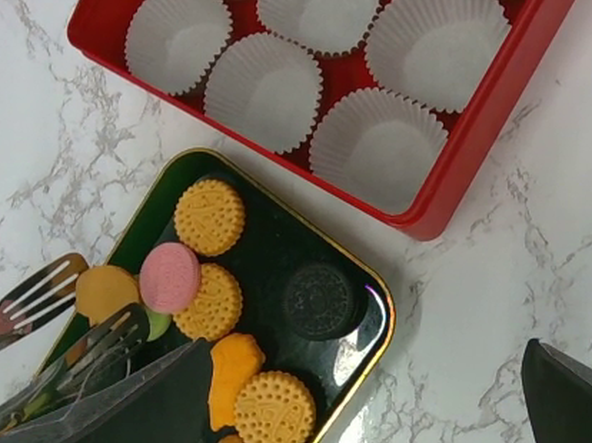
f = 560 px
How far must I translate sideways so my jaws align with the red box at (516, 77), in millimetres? Best guess: 76 mm right.
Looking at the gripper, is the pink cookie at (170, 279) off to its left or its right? The answer is left.
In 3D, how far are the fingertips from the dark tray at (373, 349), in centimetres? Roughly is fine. 17 cm from the fingertips.
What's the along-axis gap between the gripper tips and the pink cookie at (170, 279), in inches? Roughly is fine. Around 6 in forward.
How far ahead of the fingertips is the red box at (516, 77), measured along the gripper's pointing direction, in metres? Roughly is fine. I'd say 0.18 m.
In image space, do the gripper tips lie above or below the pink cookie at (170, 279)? The gripper tips appear below the pink cookie at (170, 279) in the image.
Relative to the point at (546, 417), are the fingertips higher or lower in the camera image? The fingertips are higher in the camera image.
